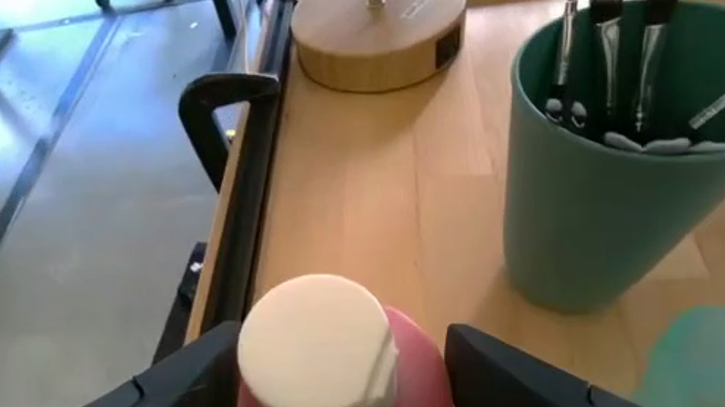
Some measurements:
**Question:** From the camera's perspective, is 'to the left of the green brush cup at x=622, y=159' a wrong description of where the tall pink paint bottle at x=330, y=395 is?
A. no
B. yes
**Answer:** A

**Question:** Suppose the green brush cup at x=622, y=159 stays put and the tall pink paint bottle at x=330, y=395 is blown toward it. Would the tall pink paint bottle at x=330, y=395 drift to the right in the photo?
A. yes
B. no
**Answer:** A

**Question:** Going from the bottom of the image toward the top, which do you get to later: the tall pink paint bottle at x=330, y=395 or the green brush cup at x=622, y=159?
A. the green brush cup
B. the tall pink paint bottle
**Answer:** A

